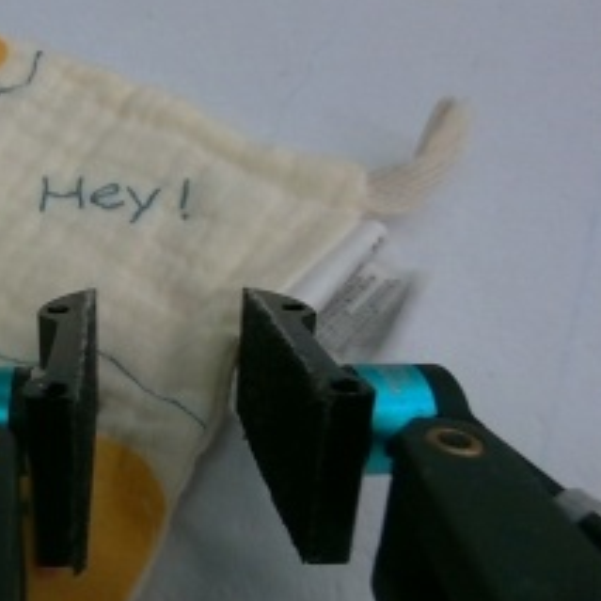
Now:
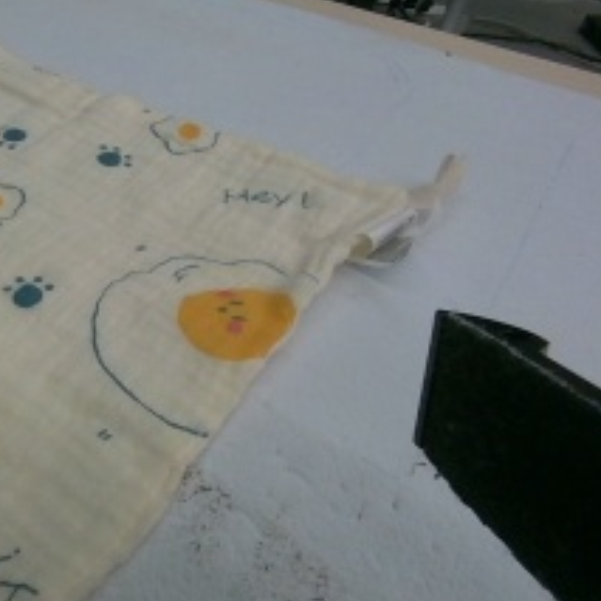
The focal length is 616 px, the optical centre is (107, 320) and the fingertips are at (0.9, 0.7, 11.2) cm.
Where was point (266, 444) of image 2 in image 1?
out of view
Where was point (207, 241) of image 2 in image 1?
[0, 307]
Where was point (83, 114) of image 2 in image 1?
out of view
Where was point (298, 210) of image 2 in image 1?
[172, 225]
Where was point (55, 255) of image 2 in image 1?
out of view
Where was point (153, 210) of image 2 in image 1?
out of view
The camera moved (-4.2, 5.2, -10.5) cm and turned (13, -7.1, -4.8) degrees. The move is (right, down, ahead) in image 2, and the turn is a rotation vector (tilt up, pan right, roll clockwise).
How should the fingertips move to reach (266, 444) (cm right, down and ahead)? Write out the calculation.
In image 1: out of view, so can't triangulate
Estimated depth ≈ 17.1 cm
Right of the camera = (x − centre x) × depth ÷ focal length = (266 − 107) × 17.1 ÷ 616 = 4.4 cm
Down from the camera = (y − centre y) × depth ÷ focal length = (444 − 320) × 17.1 ÷ 616 = 3.4 cm
From the fingertips = (right, down, depth) − fingertips = (4.4, 3.4, 17.1) − (0.9, 0.7, 11.2) = (3.5, 2.7, 5.9) cm
If I closed now, would that point be between the fingertips? no
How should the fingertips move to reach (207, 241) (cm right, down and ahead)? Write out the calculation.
In image 1: (0, 307)
Lens distortion: small
Without the rotation = (0, 307) rotated by (-13, 7.1, 4.8) degrees = (72, 442)
Parallax in y = 442 − 241 = 201 px
Pixels from centre = 442 − 320 = 122 px
Depth = (focal length × move down − pixels from centre × move ahead) ÷ parallax = (616 × 5.2 − 122 × (-10.5)) ÷ 201 = (3203.2 − (-1281)) ÷ 201 = 4484.2 ÷ 201 = 22.3 cm
Right of the camera = (x − centre x) × depth ÷ focal length = (207 − 107) × 22.3 ÷ 616 = 3.6 cm
Down from the camera = (y − centre y) × depth ÷ focal length = (241 − 320) × 22.3 ÷ 616 = -2.9 cm
From the fingertips = (right, down, depth) − fingertips = (3.6, -2.9, 22.3) − (0.9, 0.7, 11.2) = (2.7, -3.6, 11.1) cm
If I closed now, would that point be between the fingertips? no
